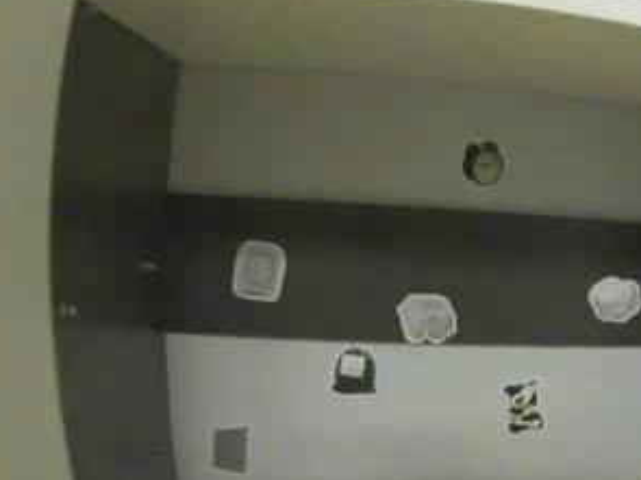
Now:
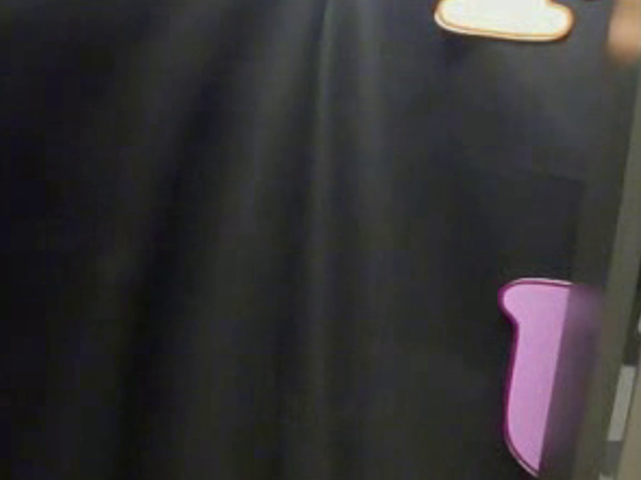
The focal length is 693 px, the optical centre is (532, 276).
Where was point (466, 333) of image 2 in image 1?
hidden
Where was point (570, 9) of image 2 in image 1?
out of view
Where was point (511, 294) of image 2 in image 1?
hidden
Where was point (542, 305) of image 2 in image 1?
hidden
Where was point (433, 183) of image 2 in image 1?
hidden
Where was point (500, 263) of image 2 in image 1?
hidden
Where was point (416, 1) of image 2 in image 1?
out of view
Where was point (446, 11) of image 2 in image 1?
out of view
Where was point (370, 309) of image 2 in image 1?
out of view
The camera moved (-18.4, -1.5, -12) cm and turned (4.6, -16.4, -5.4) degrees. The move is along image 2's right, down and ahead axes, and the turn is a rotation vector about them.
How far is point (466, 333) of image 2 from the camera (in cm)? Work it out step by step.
Same point in image 1: hidden, so can't triangulate
Estimated depth ≈ 82.6 cm
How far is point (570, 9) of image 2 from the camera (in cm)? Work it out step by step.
Same point in image 1: out of view, so can't triangulate
Estimated depth ≈ 81.1 cm
